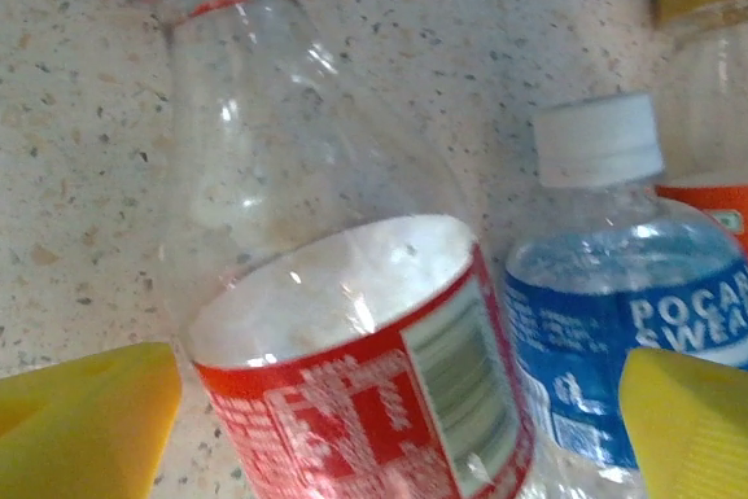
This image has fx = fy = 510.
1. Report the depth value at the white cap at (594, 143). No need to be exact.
About 5 inches.
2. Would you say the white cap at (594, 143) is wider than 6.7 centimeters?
No.
